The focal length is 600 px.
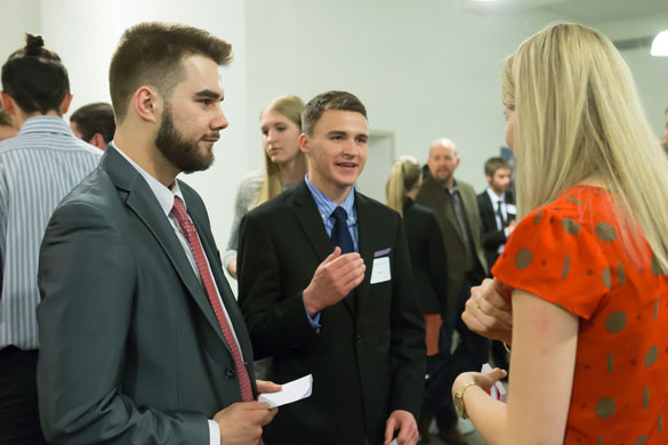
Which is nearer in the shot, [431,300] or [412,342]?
[412,342]

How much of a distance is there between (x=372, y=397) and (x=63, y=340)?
3.40ft

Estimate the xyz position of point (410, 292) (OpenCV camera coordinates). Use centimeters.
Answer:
(26, 23, 201)

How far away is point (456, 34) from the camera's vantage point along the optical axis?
340 inches

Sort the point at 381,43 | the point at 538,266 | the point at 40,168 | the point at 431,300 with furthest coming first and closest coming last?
the point at 381,43 → the point at 431,300 → the point at 40,168 → the point at 538,266

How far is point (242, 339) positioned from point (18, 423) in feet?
3.78

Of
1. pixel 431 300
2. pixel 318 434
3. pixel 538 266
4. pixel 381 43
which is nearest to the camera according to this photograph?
pixel 538 266

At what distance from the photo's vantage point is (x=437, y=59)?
8394 mm

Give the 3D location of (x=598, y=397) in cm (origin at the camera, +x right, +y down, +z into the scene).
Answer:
(44, 29, 99)

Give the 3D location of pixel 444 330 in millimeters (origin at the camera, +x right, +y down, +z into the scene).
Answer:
(833, 812, 4521)

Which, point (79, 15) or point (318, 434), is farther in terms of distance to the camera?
point (79, 15)

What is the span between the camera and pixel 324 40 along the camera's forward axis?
6.71 metres

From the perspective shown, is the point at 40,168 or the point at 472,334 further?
the point at 472,334

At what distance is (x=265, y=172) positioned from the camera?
293 cm

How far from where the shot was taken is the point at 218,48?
1432mm

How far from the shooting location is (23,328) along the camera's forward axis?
6.57ft

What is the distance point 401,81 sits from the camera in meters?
7.84

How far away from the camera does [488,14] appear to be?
917cm

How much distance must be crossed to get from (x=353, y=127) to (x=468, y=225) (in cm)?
290

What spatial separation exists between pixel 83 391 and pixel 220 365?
0.29 m

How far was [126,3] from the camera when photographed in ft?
15.4

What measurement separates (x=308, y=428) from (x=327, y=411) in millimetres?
75

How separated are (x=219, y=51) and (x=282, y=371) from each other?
3.13ft
